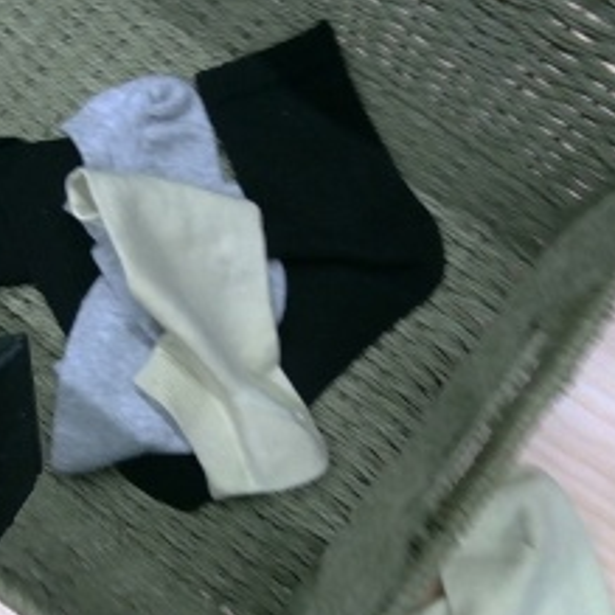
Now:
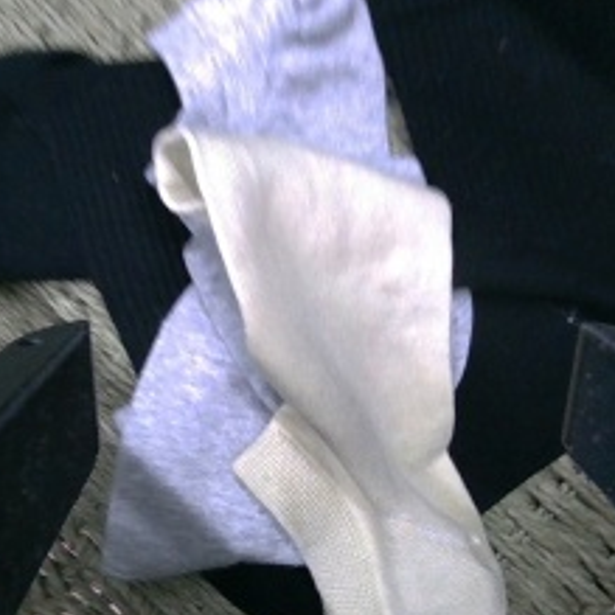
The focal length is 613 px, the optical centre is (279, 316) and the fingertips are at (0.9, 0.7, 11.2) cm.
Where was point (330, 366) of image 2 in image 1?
[190, 309]
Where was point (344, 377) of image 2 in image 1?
[200, 316]
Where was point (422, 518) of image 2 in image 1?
[261, 400]
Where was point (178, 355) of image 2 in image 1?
[93, 315]
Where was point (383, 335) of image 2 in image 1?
[223, 290]
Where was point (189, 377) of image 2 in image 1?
[101, 327]
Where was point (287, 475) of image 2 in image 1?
[169, 380]
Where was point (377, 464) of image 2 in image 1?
[228, 370]
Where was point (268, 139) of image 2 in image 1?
[137, 174]
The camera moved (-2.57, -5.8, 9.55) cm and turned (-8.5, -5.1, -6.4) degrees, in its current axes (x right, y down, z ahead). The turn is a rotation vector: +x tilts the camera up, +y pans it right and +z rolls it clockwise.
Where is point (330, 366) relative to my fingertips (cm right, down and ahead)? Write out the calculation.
Match in image 1: (190, 309)
Lens distortion: small
With the camera's turn undone = (190, 309) rotated by (8.5, 5.1, 6.4) degrees = (251, 211)
Disparity in y = 211 - 366 = -155 px
Pixels from centre = 211 - 316 = -105 px
Depth = (focal length * move down - pixels from centre * move ahead) / disparity = (613 * (-5.8) - (-105) * 9.55) / (-155) = (-3555.4 - (-1002.75)) / (-155) = -2552.65 / (-155) = 16.5 cm
Right of the camera = (x - centre x) * depth / focal length = (330 - 279) * 16.5 / 613 = 1.4 cm
Down from the camera = (y - centre y) * depth / focal length = (366 - 316) * 16.5 / 613 = 1.3 cm
From the fingertips = (right, down, depth) - fingertips = (1.4, 1.3, 16.5) - (0.9, 0.7, 11.2) = (0.5, 0.6, 5.3) cm
Between the fingers? no
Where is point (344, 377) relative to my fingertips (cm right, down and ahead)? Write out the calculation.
Match in image 1: (200, 316)
Lens distortion: small
With the camera's turn undone = (200, 316) rotated by (8.5, 5.1, 6.4) degrees = (260, 219)
Disparity in y = 219 - 377 = -158 px
Pixels from centre = 219 - 316 = -97 px
Depth = (focal length * move down - pixels from centre * move ahead) / disparity = (613 * (-5.8) - (-97) * 9.55) / (-158) = (-3555.4 - (-926.35)) / (-158) = -2629.05 / (-158) = 16.6 cm
Right of the camera = (x - centre x) * depth / focal length = (344 - 279) * 16.6 / 613 = 1.8 cm
Down from the camera = (y - centre y) * depth / focal length = (377 - 316) * 16.6 / 613 = 1.7 cm
From the fingertips = (right, down, depth) - fingertips = (1.8, 1.7, 16.6) - (0.9, 0.7, 11.2) = (0.9, 1.0, 5.4) cm
Between the fingers? no
